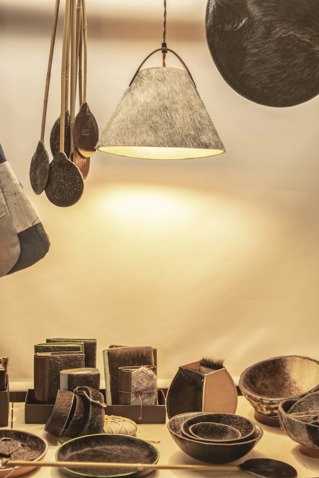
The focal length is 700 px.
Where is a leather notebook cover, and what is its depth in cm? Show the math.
Location: (122, 361)
Endpoints: (106, 403), (138, 346)
Span in the image = √((138 − 106)² + (403 − 346)²) = 65 px
Real span ≈ 22.2 cm
Depth = focal length × real span / span in the image = 700 × 22.2 / 65 = 239.1 cm
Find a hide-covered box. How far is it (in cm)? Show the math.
Location: (110, 409)
Endpoints: (24, 409), (165, 410)
Span in the image = √((165 − 24)² + (410 − 409)²) = 141 px
Real span ≈ 45.9 cm
Depth = focal length × real span / span in the image = 700 × 45.9 / 141 = 227.9 cm
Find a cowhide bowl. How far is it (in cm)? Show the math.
Location: (209, 447)
Endpoints: (170, 433), (248, 452)
Span in the image = √((248 − 170)² + (452 − 433)²) = 80 px
Real span ≈ 23.2 cm
Depth = focal length × real span / span in the image = 700 × 23.2 / 80 = 203.0 cm
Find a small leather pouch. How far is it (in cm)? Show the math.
Location: (202, 389)
Endpoints: (166, 394), (234, 384)
Span in the image = √((234 − 166)² + (394 − 384)²) = 69 px
Real span ≈ 22.4 cm
Depth = focal length × real span / span in the image = 700 × 22.4 / 69 = 227.2 cm
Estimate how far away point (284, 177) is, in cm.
264.0
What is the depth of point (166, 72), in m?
1.974
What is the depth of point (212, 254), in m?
2.636
